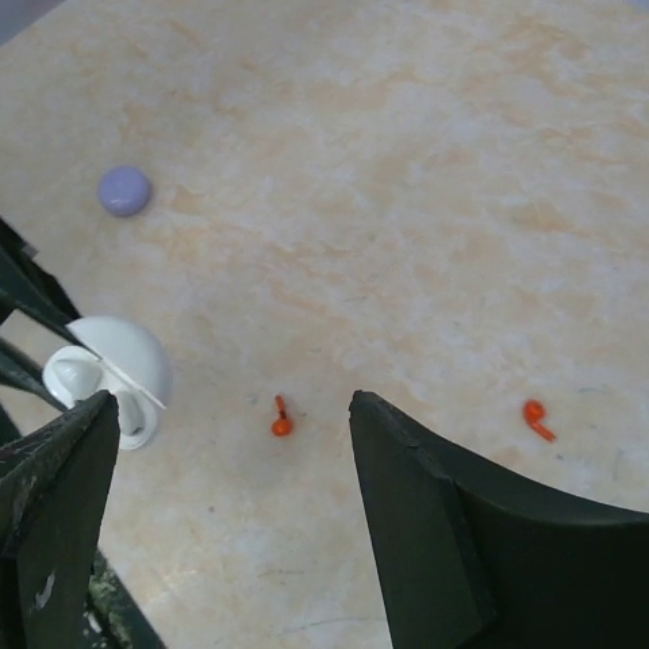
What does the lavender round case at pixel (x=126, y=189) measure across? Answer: 4.9 cm
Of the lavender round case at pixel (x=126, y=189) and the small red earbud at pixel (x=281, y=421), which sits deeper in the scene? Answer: the lavender round case
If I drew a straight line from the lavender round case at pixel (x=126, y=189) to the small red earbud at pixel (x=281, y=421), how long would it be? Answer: 25.6 cm
